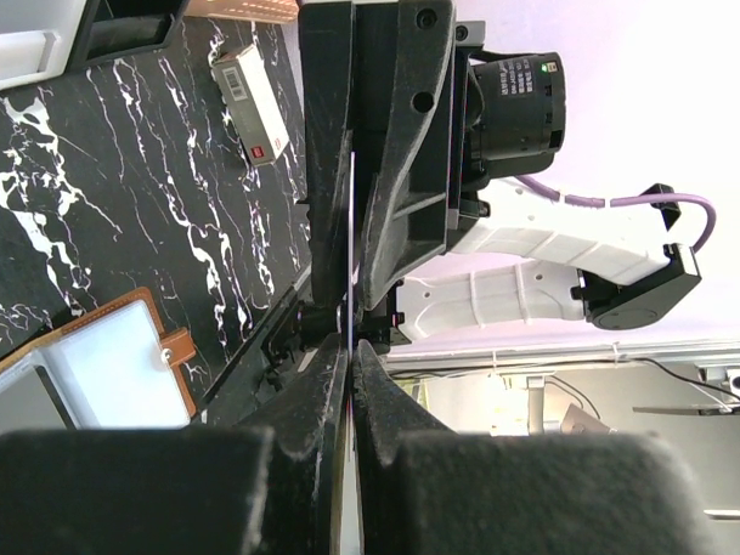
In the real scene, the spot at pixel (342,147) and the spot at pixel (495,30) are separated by 0.62 m, point to point.
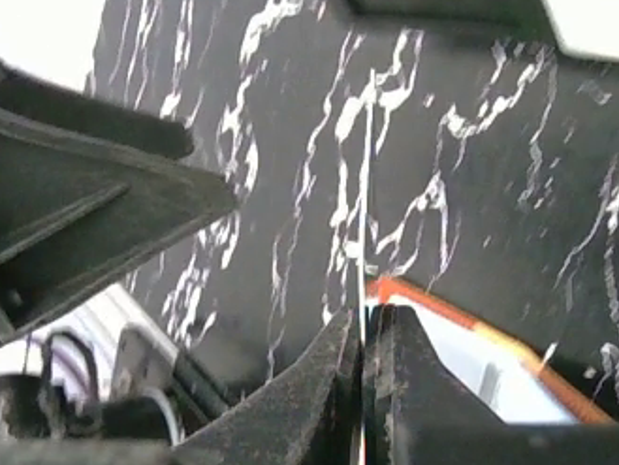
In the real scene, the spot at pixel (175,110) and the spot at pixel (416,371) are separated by 0.44 m, point to point.
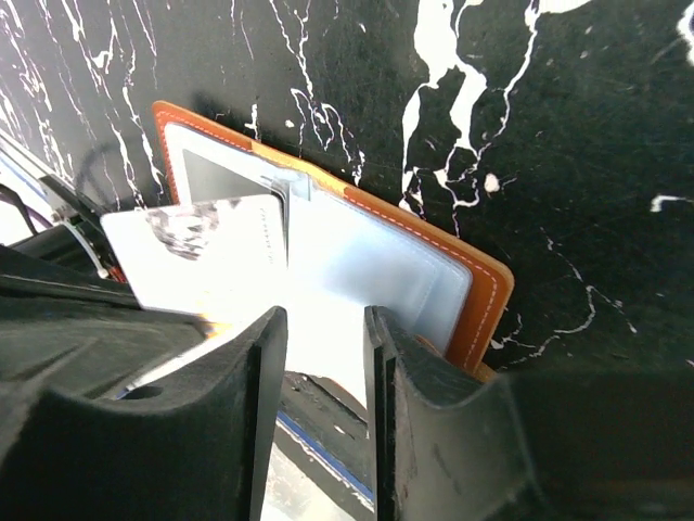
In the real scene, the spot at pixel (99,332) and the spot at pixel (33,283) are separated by 0.03 m, point to point.
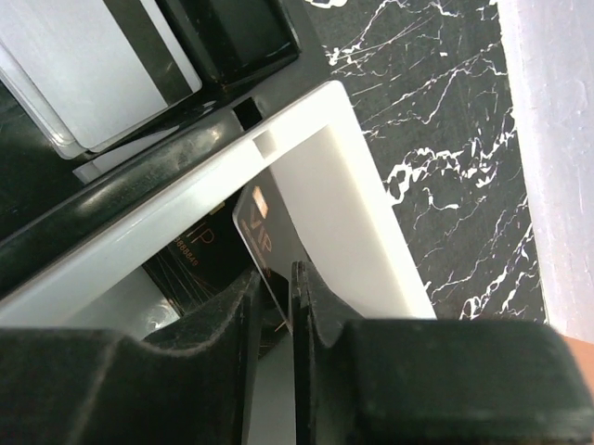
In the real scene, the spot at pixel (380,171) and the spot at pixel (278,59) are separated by 0.14 m, point to point.
